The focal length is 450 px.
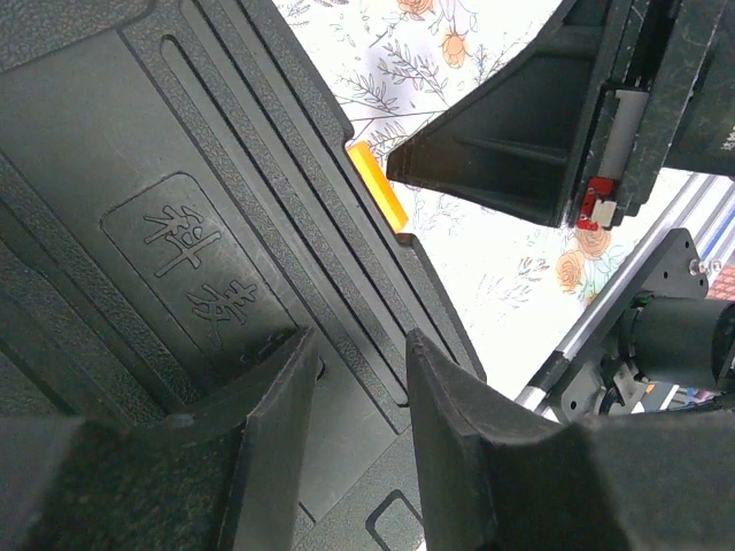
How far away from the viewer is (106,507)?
37mm

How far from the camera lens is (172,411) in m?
0.127

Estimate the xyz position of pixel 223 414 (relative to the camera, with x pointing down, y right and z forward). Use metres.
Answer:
(0.023, -0.026, 0.078)

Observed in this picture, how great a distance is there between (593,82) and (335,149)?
0.085 meters

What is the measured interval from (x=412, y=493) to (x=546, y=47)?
16.6 centimetres

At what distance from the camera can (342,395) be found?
5.97 inches

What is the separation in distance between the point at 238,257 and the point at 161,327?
0.029 meters

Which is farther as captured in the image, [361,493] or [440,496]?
[361,493]

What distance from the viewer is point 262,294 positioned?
0.138 metres

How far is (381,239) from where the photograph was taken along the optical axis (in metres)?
0.157

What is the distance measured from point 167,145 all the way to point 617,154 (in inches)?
5.64

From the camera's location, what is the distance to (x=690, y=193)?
379 mm

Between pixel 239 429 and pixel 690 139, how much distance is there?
16.1 cm

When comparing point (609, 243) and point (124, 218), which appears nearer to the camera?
point (124, 218)

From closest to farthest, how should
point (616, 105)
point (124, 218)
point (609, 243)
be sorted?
point (124, 218), point (616, 105), point (609, 243)

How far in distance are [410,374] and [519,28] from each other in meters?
0.253

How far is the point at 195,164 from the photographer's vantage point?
0.127 m

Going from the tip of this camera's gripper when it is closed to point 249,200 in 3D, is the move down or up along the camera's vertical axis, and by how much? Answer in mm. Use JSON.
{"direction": "up", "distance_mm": 43}

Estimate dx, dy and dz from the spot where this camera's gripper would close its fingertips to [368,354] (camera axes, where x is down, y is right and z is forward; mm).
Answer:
(7, 3, 7)

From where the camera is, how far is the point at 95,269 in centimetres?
11.6

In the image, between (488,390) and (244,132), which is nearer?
(488,390)

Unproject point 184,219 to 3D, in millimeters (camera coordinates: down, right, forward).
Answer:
(-18, -53, 126)

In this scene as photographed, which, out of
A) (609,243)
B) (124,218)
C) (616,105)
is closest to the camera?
(124,218)

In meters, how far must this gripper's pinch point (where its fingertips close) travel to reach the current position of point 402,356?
0.023

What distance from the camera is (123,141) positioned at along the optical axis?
0.118m

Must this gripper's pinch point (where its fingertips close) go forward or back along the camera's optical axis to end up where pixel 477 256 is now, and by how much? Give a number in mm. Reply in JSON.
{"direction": "forward", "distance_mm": 118}

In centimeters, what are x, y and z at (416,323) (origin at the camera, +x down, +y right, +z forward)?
(1.5, 1.7, 16.6)
